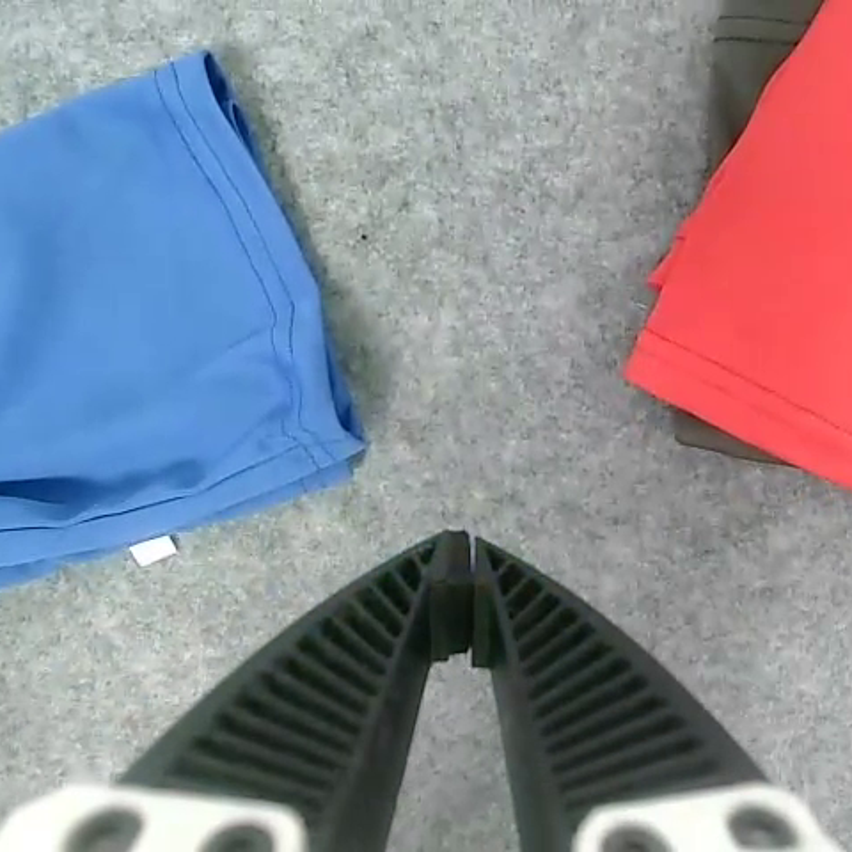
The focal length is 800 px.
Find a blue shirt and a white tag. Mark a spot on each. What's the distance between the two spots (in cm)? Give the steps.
Blue shirt: pixel (100, 320), depth ≈ 27.4 cm
White tag: pixel (153, 552), depth ≈ 28.2 cm
Offset across the image ≈ 8.2 cm
Depth offset = 28.2 - 27.4 = 0.8 cm
Distance = sqrt(offset across the image^2 + depth offset^2) = sqrt(8.2^2 + 0.8^2) = 8.2 cm
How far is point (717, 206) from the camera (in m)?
0.259
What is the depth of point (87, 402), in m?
0.272
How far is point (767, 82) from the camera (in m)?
0.271
